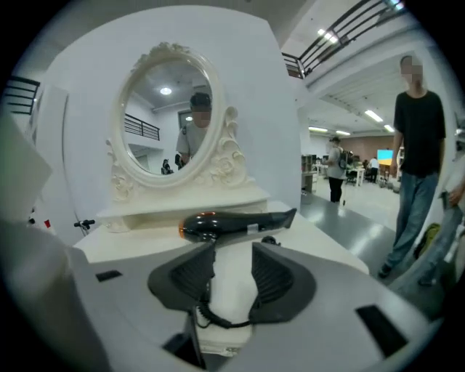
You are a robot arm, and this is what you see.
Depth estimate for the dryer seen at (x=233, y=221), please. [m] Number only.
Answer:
0.249
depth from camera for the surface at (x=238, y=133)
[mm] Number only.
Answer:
418
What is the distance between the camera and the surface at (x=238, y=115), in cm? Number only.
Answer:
40.7
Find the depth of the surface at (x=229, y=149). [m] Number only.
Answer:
0.406
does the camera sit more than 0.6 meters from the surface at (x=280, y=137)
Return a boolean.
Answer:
False
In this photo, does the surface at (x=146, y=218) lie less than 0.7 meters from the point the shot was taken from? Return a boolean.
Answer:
True
